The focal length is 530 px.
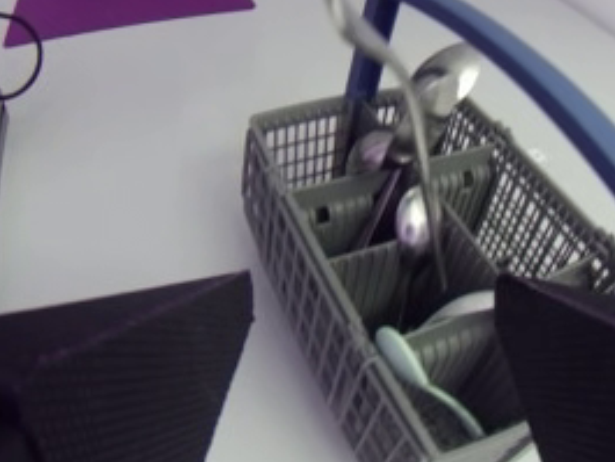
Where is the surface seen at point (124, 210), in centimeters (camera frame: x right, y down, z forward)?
(-14.8, -1.3, 40.9)

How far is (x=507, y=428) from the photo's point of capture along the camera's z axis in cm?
18.2

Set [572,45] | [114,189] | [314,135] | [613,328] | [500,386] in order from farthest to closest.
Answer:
[572,45] → [114,189] → [314,135] → [500,386] → [613,328]

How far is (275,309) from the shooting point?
35.8 cm

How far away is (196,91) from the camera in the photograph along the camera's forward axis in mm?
527

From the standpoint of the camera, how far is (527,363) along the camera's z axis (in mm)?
92

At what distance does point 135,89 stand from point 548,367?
20.61 inches

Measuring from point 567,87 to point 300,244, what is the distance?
14.2cm

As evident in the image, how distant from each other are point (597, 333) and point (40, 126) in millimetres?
524

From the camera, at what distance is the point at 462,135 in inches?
13.48

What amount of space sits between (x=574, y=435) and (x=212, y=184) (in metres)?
0.392

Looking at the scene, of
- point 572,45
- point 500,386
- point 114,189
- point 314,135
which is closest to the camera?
point 500,386

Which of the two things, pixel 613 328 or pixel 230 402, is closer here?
pixel 613 328

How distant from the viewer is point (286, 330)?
348mm

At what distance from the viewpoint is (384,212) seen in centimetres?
29.7

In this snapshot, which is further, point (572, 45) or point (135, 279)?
point (572, 45)

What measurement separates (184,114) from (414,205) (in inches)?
12.29

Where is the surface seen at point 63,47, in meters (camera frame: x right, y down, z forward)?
(-0.308, -0.212, 0.575)

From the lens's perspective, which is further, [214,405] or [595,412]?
[214,405]

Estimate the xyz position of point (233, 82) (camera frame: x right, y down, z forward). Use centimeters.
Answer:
(-8.1, -15.6, 54.3)

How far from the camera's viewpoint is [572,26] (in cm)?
73.3

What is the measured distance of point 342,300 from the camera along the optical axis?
0.225m

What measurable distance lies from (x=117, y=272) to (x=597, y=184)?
44.0 centimetres
